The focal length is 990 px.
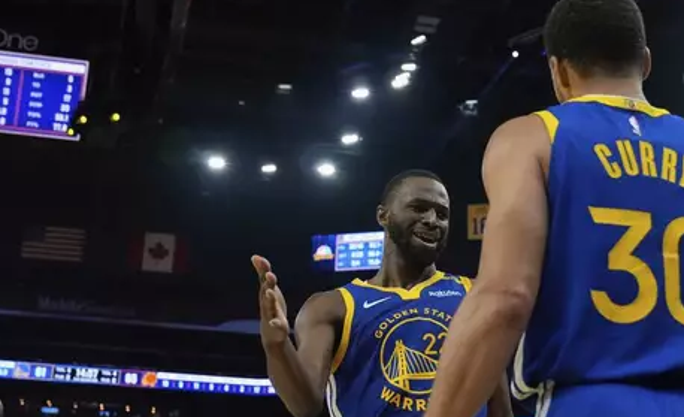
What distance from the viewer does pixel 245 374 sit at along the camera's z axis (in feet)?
65.3

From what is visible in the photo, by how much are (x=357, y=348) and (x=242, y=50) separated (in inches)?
397

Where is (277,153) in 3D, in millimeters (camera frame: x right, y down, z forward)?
(-1098, -935, 16888)

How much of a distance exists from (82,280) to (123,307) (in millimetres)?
846

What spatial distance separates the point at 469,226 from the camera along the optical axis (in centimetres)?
1689

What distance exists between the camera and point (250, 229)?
59.8 ft

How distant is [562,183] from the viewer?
72.5 inches

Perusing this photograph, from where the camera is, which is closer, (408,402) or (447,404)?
(447,404)

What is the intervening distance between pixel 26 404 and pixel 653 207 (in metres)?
20.2

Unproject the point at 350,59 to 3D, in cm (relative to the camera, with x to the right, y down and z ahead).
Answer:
(11, -192, 1281)

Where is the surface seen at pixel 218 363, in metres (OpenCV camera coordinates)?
(-2.46, 3.11, 19.87)

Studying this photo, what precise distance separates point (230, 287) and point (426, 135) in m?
4.96

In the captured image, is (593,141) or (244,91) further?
(244,91)

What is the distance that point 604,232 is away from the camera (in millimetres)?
1800

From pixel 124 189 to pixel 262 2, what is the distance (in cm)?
661

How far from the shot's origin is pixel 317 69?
1334cm

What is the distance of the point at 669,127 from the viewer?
1.98 meters

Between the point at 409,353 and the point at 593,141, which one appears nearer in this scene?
the point at 593,141

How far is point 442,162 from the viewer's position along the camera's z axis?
1673 cm

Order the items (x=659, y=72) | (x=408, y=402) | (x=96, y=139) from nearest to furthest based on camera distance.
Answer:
(x=408, y=402) < (x=659, y=72) < (x=96, y=139)

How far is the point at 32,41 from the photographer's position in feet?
44.1

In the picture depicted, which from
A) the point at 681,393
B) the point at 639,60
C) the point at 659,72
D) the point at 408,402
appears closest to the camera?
the point at 681,393

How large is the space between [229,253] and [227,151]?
2.18 metres
